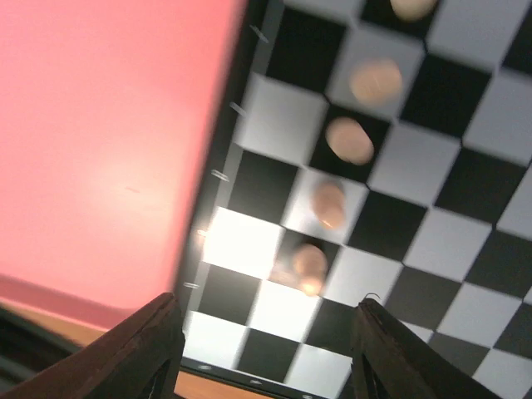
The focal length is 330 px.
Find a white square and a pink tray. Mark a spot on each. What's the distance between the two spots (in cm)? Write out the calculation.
White square: pixel (477, 317), depth ≈ 16.8 cm
Pink tray: pixel (111, 85), depth ≈ 15.9 cm
Offset across the image ≈ 22.1 cm
Depth offset = 16.8 - 15.9 = 0.9 cm
Total distance = sqrt(offset across the image^2 + depth offset^2) = sqrt(22.1^2 + 0.9^2) = 22.1 cm
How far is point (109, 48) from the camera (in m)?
0.15
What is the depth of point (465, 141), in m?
0.14
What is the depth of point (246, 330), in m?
0.18
